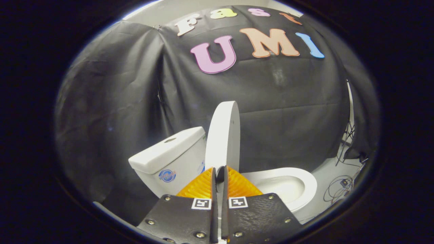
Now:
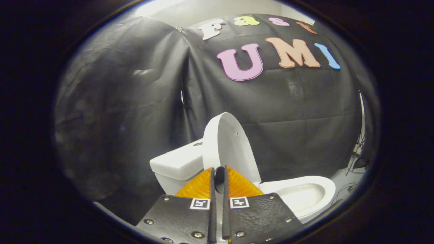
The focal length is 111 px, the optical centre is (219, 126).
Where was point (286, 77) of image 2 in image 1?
[261, 67]
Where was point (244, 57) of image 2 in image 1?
[217, 50]
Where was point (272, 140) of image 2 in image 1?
[248, 131]
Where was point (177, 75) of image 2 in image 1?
[152, 74]
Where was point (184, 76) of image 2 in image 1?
[159, 74]
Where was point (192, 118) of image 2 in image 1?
[169, 114]
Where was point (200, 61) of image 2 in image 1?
[176, 57]
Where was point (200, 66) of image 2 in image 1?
[175, 62]
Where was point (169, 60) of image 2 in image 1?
[144, 60]
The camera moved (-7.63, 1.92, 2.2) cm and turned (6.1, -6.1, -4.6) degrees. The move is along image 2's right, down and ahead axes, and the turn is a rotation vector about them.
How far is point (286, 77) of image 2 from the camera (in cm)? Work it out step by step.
Same point in image 1: (261, 67)
Lens distortion: too large to triangulate
Estimated depth ≈ 52.5 cm
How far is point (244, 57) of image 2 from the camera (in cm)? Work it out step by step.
Same point in image 1: (217, 50)
Lens distortion: too large to triangulate
Estimated depth ≈ 61.5 cm
